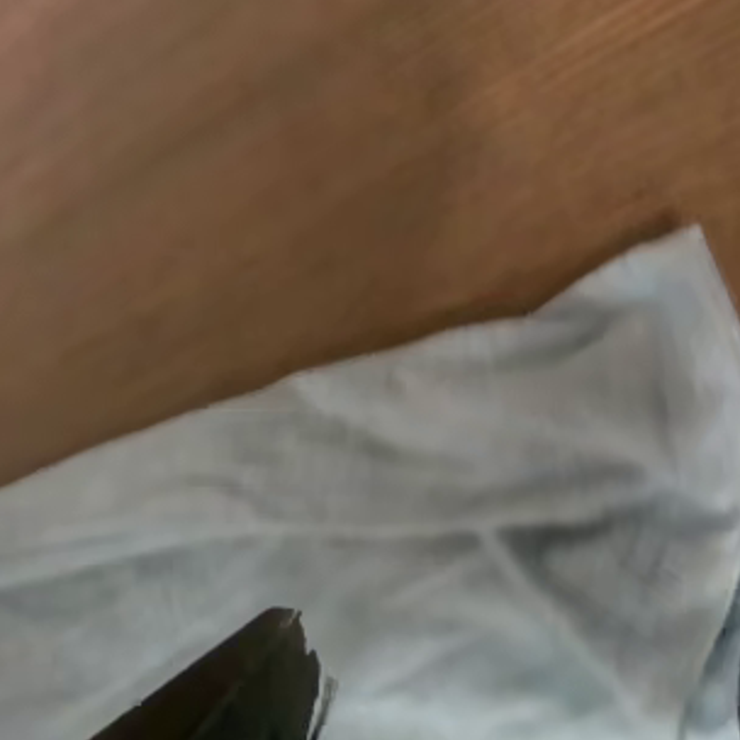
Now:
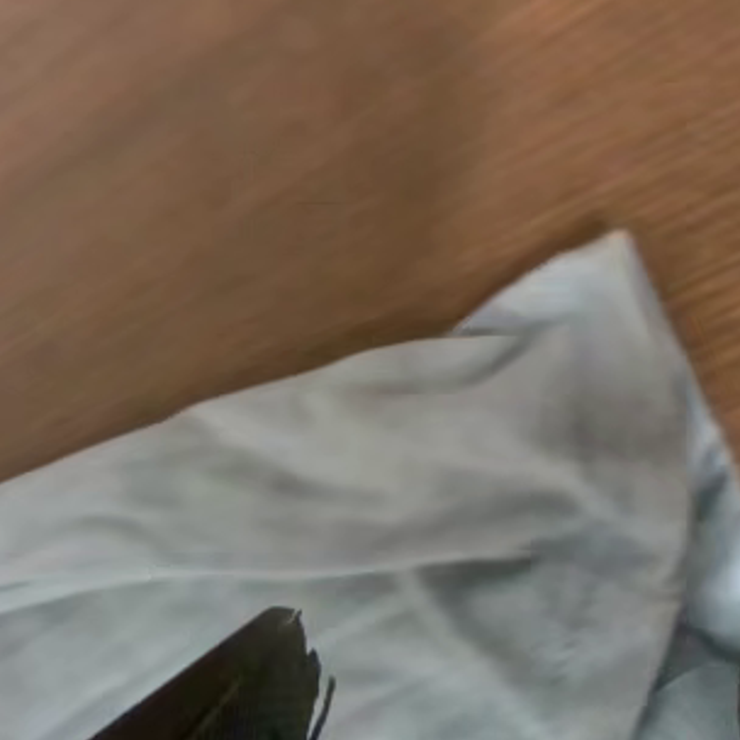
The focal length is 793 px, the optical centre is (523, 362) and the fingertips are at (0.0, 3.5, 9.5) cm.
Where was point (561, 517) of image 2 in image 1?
[635, 485]
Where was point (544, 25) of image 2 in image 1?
[623, 33]
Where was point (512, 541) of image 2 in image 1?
[589, 506]
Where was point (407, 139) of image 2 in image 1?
[494, 136]
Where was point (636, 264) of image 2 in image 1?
[708, 257]
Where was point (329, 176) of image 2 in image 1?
[421, 168]
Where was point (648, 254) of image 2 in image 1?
[719, 249]
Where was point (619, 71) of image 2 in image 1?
[695, 79]
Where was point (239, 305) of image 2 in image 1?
[336, 284]
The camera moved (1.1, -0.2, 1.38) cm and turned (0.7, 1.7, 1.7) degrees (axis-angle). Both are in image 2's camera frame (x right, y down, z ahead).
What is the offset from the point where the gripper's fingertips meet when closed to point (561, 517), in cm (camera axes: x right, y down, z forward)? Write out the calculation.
Match in image 1: (635, 485)
Lens distortion: small
Corrected for the turn = (635, 485) rotated by (-0.7, -1.7, -1.7) degrees = (615, 491)
Disparity in x = 615 − 561 = 54 px
Pixels from centre = 615 − 523 = 92 px
Depth = (focal length × move right − pixels from centre × move ahead) ÷ disparity = (793 × 1.1 − 92 × 1.38) ÷ 54 = (872.3 − 126.96) ÷ 54 = 745.34 ÷ 54 = 13.8 cm
Right of the camera = (x − centre x) × depth ÷ focal length = (561 − 523) × 13.8 ÷ 793 = 0.7 cm
Down from the camera = (y − centre y) × depth ÷ focal length = (517 − 362) × 13.8 ÷ 793 = 2.7 cm
From the fingertips = (right, down, depth) − fingertips = (0.7, 2.7, 13.8) − (0.0, 3.5, 9.5) = (0.7, -0.8, 4.3) cm
Between the fingers? no
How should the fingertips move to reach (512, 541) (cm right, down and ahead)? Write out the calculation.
Match in image 1: (589, 506)
Lens distortion: small
Corrected for the turn = (589, 506) rotated by (-0.7, -1.7, -1.7) degrees = (570, 514)
Disparity in x = 570 − 512 = 58 px
Pixels from centre = 570 − 523 = 47 px
Depth = (focal length × move right − pixels from centre × move ahead) ÷ disparity = (793 × 1.1 − 47 × 1.38) ÷ 58 = (872.3 − 64.86) ÷ 58 = 807.44 ÷ 58 = 13.9 cm
Right of the camera = (x − centre x) × depth ÷ focal length = (512 − 523) × 13.9 ÷ 793 = -0.2 cm
Down from the camera = (y − centre y) × depth ÷ focal length = (541 − 362) × 13.9 ÷ 793 = 3.1 cm
From the fingertips = (right, down, depth) − fingertips = (-0.2, 3.1, 13.9) − (0.0, 3.5, 9.5) = (-0.2, -0.4, 4.4) cm
Between the fingers? no
